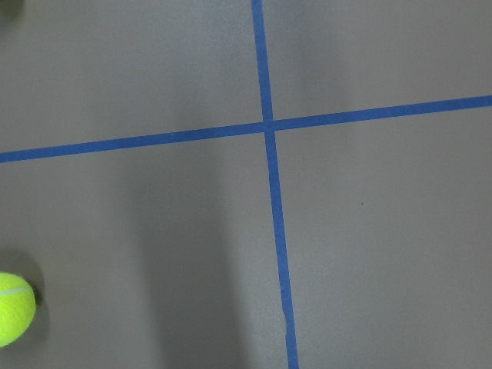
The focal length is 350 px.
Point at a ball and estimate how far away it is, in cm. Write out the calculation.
Position in the image: (12, 307)
Edge pixels: (18, 275), (18, 338)
Apparent span = 338 - 275 = 63 px
True span: about 5.7 cm
Distance = focal length * true span / apparent span = 350 * 5.7 / 63 = 31.7 cm
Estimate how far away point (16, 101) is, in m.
0.36
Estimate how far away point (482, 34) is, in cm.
33.2
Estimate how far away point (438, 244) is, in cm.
34.0
